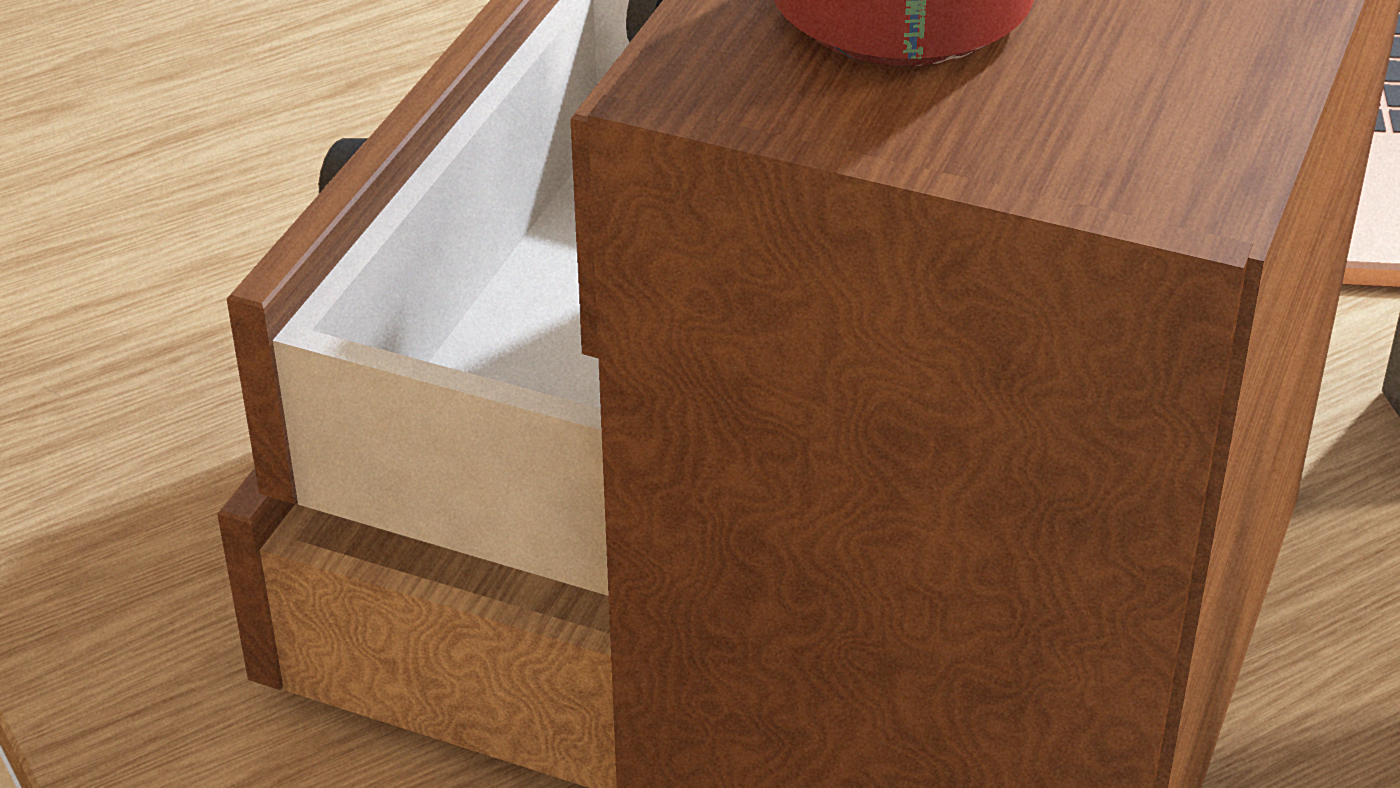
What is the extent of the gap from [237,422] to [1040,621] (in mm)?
391

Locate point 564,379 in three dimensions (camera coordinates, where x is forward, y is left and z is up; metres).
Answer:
(0.779, 0.043, 0.005)

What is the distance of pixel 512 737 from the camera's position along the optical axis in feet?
2.53

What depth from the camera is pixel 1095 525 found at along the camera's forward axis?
1.964 ft

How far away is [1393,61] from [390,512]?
0.55m

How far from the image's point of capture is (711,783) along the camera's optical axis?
0.72m

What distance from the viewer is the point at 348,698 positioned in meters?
0.79

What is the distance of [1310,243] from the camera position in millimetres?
647

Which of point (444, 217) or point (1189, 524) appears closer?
point (1189, 524)

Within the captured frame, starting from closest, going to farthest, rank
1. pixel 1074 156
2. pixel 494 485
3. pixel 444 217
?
pixel 1074 156 < pixel 494 485 < pixel 444 217

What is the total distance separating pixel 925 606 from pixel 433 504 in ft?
0.52

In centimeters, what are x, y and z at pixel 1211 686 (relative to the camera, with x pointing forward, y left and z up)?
(71.1, -14.7, -8.4)

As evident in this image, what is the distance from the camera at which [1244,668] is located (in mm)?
821

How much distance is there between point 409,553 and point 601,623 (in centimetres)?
7.5

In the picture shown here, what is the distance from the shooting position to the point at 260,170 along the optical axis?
1037 millimetres

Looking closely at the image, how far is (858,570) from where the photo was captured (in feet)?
2.10

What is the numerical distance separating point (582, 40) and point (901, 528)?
11.01 inches

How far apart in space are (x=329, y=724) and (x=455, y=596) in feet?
0.29

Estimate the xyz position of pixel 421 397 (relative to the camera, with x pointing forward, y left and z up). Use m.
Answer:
(0.689, 0.078, -0.001)

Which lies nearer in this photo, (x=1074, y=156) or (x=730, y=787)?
(x=1074, y=156)

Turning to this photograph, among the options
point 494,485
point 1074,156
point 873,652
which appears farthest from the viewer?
point 494,485

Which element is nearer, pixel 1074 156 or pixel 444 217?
pixel 1074 156

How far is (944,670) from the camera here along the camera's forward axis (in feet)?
2.14
